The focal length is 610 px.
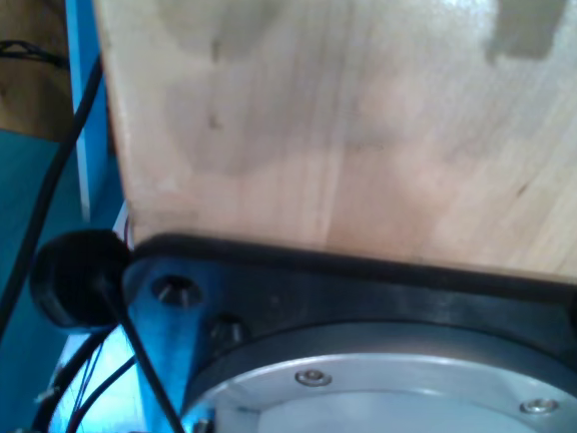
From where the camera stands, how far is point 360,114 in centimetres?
11.0

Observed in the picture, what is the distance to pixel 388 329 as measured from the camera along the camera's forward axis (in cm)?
13.3

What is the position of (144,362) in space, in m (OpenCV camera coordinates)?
(-0.036, 0.037, 0.154)

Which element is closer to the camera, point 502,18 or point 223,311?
point 502,18

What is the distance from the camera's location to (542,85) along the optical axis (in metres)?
0.103

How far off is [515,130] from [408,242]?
34 millimetres

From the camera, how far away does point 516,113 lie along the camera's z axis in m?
0.107

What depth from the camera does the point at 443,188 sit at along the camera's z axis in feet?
0.397

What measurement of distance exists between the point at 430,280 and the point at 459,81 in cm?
4.9

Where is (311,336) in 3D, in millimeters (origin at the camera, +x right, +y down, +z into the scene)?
(5, 27, 137)

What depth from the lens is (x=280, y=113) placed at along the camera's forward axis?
11.2 centimetres

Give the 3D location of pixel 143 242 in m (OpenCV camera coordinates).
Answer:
(-0.033, 0.006, 0.139)

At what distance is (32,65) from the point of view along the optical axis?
1.302m

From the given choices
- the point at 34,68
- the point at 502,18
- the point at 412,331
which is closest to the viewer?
the point at 502,18

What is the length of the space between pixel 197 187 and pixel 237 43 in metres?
0.035

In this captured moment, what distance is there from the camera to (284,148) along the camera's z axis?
117mm

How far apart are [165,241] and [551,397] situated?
0.315ft

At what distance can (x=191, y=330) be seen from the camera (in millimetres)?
152

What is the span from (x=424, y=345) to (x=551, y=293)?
0.032 m

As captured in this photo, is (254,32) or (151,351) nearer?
(254,32)

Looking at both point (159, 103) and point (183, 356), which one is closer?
point (159, 103)

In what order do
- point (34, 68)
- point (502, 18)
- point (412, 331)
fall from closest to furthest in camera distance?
1. point (502, 18)
2. point (412, 331)
3. point (34, 68)

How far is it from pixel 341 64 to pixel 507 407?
93mm
